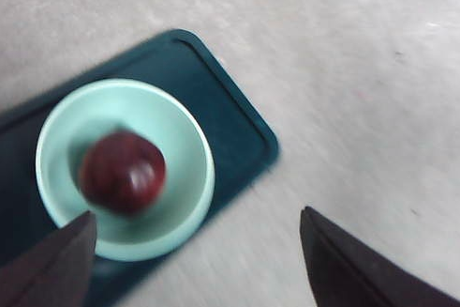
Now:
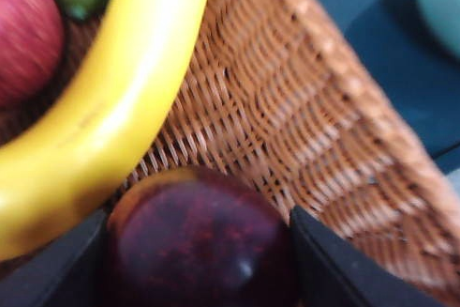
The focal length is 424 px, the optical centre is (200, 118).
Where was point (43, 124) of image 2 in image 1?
out of view
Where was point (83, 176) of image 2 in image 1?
out of view
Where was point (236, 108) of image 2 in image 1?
out of view
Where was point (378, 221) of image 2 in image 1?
out of view
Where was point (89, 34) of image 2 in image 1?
out of view
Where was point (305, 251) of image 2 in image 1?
on the gripper
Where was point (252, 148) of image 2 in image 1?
out of view
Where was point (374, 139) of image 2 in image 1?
out of view
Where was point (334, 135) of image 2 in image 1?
out of view
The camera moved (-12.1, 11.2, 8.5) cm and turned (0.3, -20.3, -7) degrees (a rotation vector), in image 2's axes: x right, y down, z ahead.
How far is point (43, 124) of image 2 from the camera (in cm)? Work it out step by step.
Match in image 1: out of view, so can't triangulate
Depth ≈ 16.6 cm
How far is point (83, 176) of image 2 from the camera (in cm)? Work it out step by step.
Match in image 1: out of view, so can't triangulate
Depth ≈ 15.9 cm
